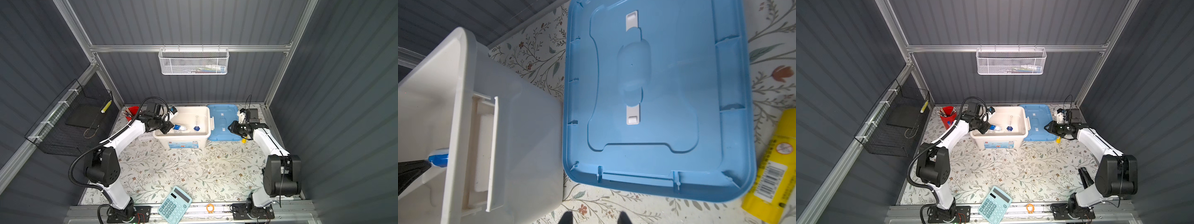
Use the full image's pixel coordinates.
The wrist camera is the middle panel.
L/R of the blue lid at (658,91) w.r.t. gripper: Right.
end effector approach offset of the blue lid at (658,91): 151 mm.
